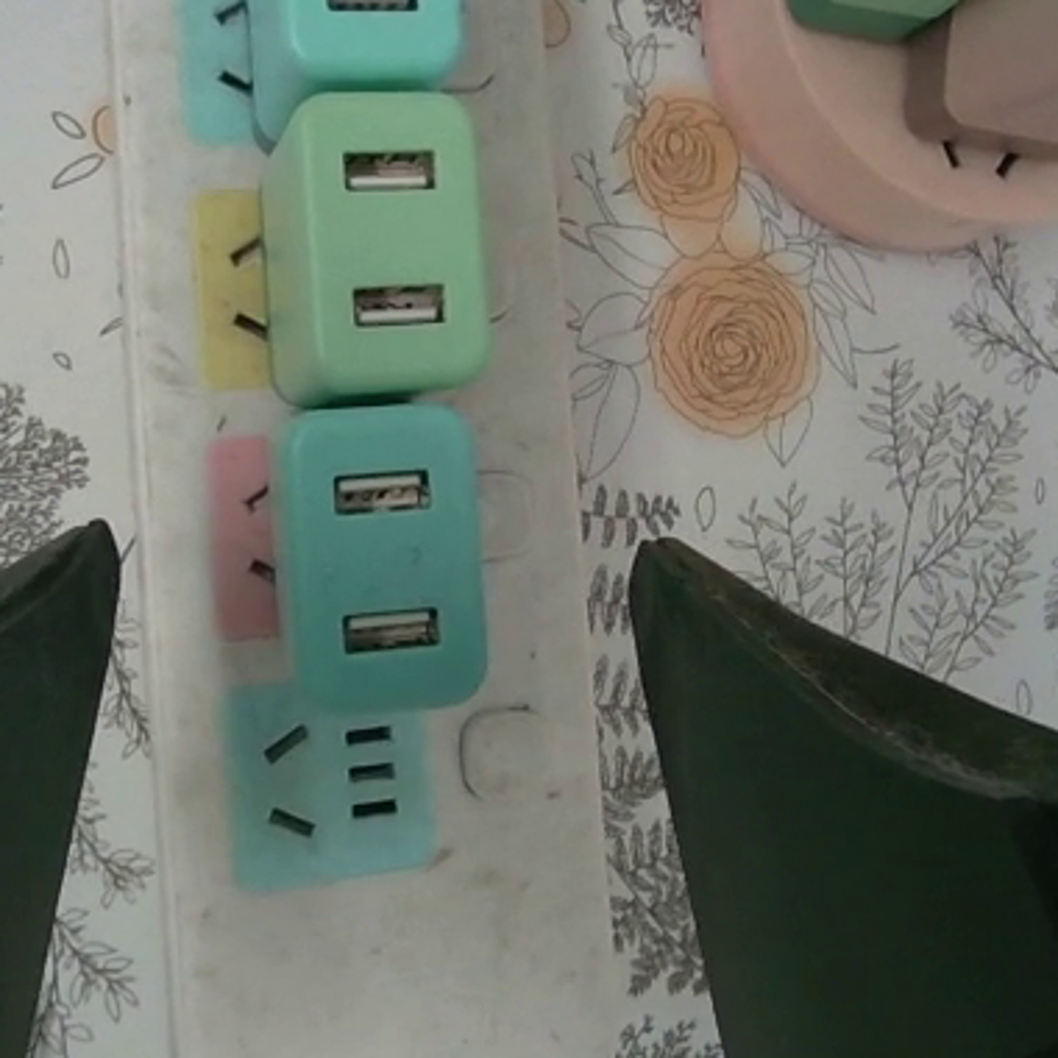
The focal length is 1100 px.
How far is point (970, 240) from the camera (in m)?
0.237
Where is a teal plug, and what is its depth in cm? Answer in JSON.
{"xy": [380, 563], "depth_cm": 14.1}
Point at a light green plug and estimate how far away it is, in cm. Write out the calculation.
Pixel: (374, 243)
Edge pixels: (362, 93), (382, 393)
Size in the image = sqrt((382 - 362)^2 + (393 - 93)^2) = 301 px
True size ≈ 4.0 cm
Distance from the camera = focal length * true size / size in the image = 1100 * 4.0 / 301 = 14.6 cm
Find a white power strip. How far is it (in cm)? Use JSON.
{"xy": [524, 455], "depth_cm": 19.5}
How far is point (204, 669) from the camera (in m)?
0.182
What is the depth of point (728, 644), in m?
0.107
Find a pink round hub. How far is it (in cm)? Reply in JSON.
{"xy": [825, 174], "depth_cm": 22.4}
